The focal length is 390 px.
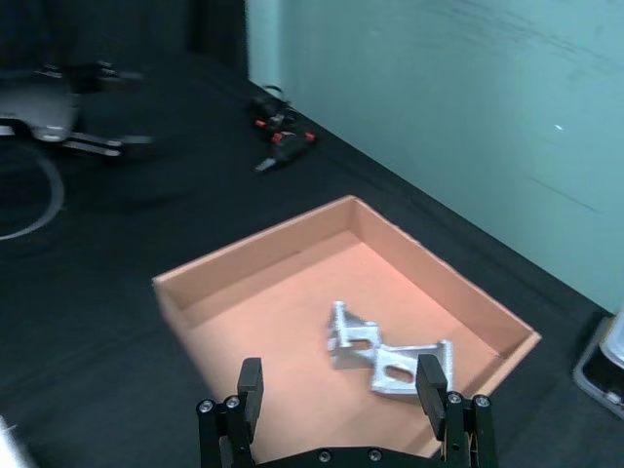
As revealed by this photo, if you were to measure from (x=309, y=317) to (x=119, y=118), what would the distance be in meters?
0.402

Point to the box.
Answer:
(243, 263)

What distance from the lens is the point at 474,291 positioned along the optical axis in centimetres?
30.8

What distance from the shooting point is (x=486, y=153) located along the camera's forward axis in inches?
26.45

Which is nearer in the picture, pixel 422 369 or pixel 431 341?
pixel 422 369

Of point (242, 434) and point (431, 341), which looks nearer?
point (242, 434)

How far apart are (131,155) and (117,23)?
0.590 meters

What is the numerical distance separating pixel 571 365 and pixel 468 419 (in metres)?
0.241

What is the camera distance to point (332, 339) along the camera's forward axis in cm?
28.6

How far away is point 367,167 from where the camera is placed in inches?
19.59

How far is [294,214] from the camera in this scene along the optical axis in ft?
1.357

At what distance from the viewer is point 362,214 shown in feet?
1.238

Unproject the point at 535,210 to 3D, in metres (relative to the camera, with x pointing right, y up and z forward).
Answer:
(0.377, 0.042, 0.640)

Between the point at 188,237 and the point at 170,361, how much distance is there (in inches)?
5.16

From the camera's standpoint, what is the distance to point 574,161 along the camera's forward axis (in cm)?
56.7

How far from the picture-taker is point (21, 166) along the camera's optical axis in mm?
417

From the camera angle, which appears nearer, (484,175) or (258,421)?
(258,421)

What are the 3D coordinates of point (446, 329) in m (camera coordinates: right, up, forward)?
(0.113, -0.079, 0.320)
